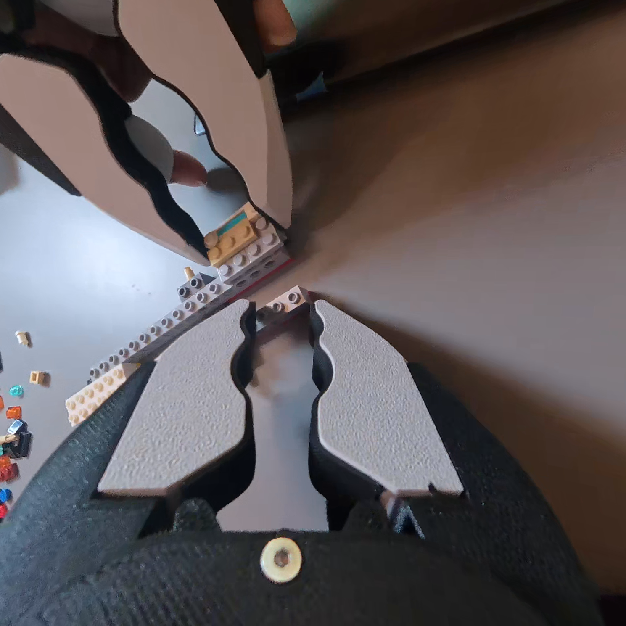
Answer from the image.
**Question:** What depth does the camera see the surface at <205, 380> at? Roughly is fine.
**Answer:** 8 centimetres.

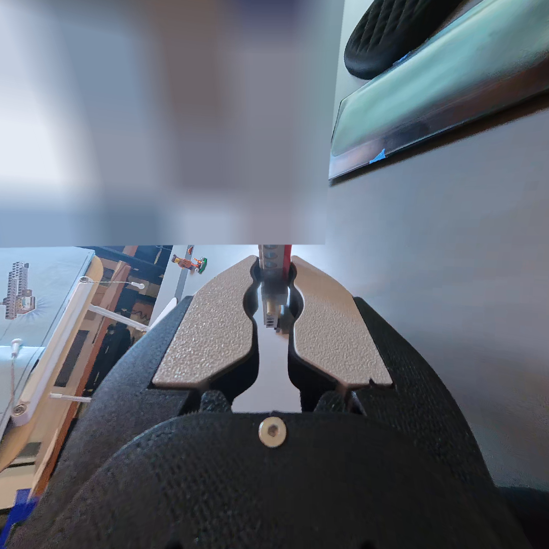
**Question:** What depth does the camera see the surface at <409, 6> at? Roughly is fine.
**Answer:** 21 centimetres.

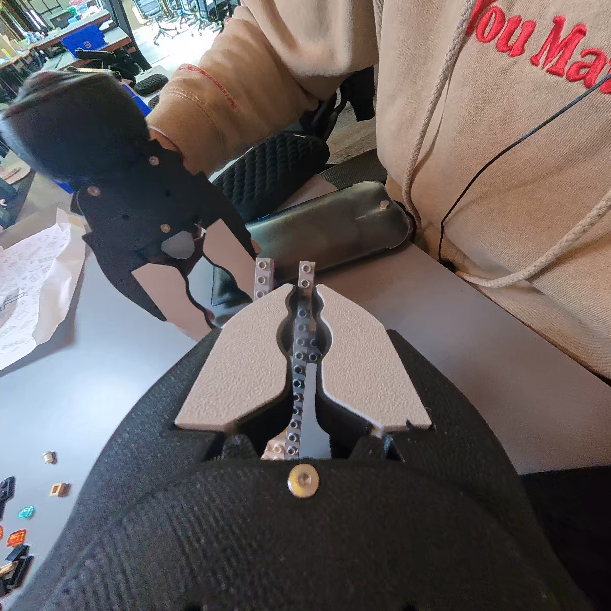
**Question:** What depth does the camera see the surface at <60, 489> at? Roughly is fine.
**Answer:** 20 centimetres.

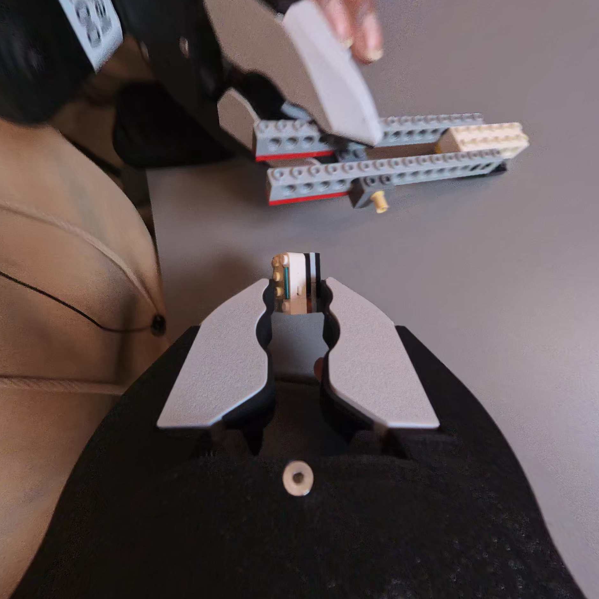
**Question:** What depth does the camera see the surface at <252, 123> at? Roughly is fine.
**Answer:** 14 centimetres.

